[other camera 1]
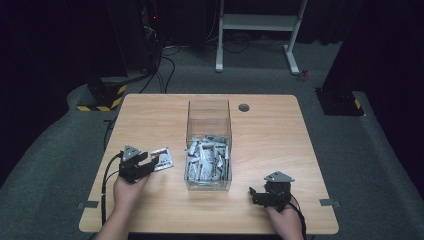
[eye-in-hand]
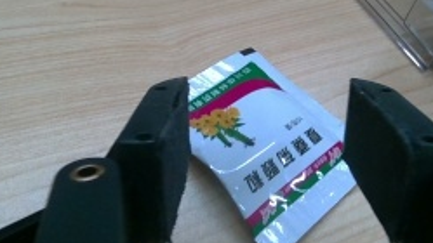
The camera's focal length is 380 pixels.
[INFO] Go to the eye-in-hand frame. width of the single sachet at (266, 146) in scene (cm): 8.3
